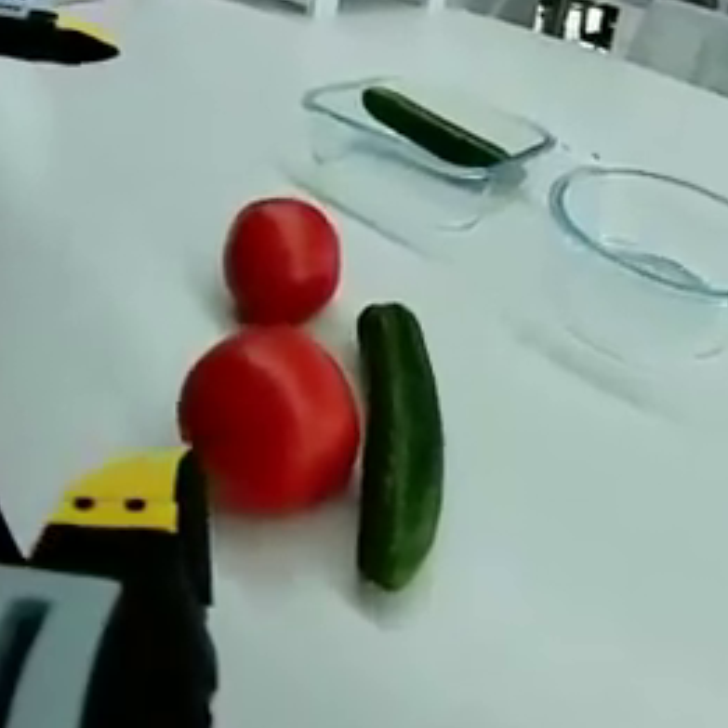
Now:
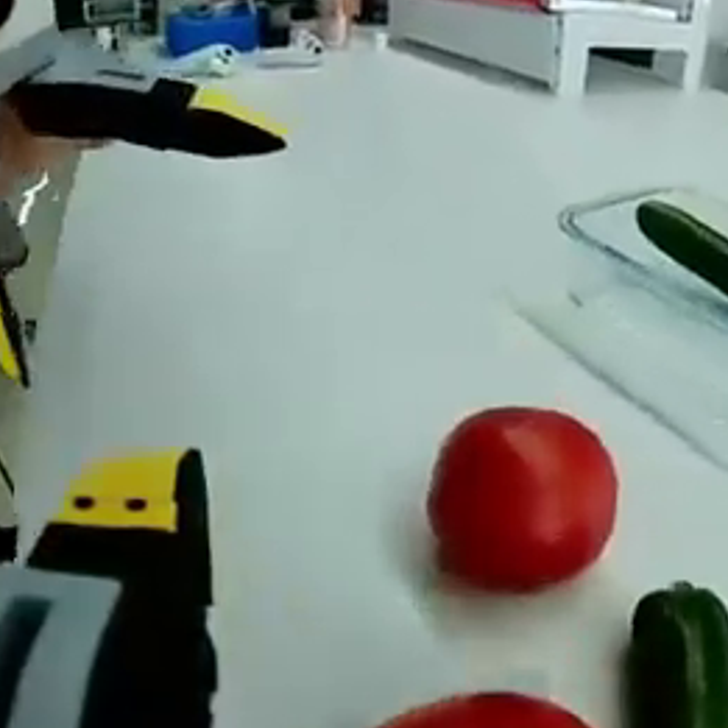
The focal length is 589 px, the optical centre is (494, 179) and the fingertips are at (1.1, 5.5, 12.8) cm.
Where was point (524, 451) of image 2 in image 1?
[280, 219]
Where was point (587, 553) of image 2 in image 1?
[325, 291]
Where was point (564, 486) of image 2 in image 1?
[308, 250]
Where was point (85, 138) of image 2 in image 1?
out of view
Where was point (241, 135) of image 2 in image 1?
[91, 47]
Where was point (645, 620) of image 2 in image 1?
[364, 322]
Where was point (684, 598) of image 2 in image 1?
[385, 307]
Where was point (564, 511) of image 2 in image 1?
[309, 266]
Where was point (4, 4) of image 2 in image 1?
out of view
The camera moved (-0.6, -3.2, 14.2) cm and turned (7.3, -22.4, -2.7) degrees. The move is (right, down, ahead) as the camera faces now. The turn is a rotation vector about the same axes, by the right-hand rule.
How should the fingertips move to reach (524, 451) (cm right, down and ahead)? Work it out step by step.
Same point in image 1: (280, 219)
Lens distortion: too large to triangulate
Depth ~ 18.0 cm
Right of the camera ~ 1.0 cm
Down from the camera ~ 9.0 cm
From the fingertips = (right, down, depth) - fingertips = (1.0, 9.0, 18.0) - (1.1, 5.5, 12.8) = (-0.1, 3.5, 5.2) cm
Between the fingers? no
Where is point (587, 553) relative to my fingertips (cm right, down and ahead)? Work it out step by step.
Same point in image 1: (325, 291)
Lens distortion: too large to triangulate
Depth ~ 16.8 cm
Right of the camera ~ 3.1 cm
Down from the camera ~ 12.6 cm
From the fingertips = (right, down, depth) - fingertips = (3.1, 12.6, 16.8) - (1.1, 5.5, 12.8) = (2.0, 7.1, 4.0) cm
Between the fingers? no
